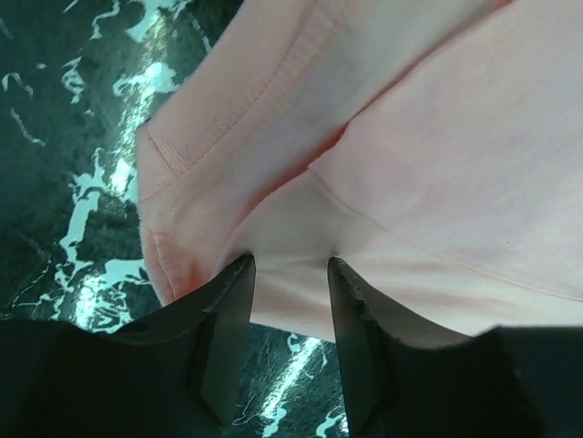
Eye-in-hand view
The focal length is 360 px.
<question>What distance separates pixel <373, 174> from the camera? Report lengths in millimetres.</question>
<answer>140</answer>
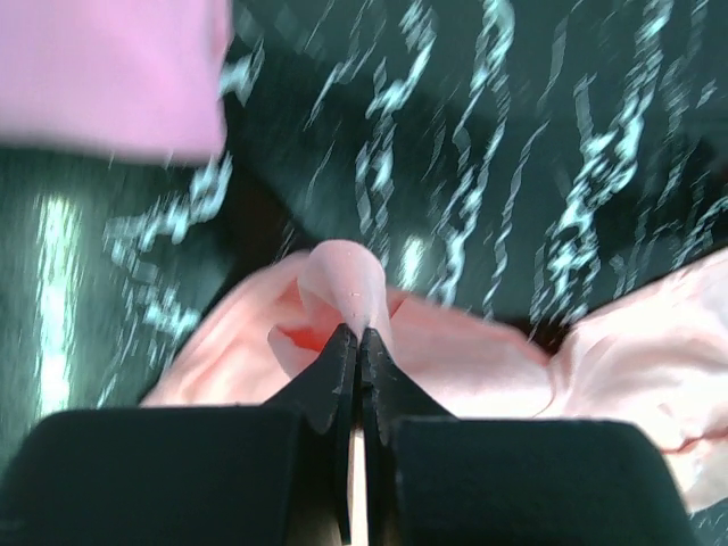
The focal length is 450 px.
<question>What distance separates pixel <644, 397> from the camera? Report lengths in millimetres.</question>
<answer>388</answer>
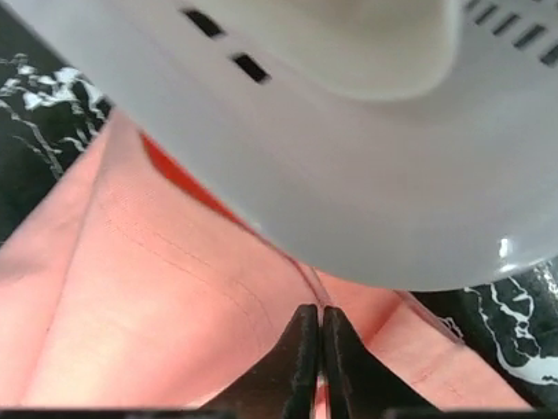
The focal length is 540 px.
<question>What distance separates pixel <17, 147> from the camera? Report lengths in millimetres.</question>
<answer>215</answer>
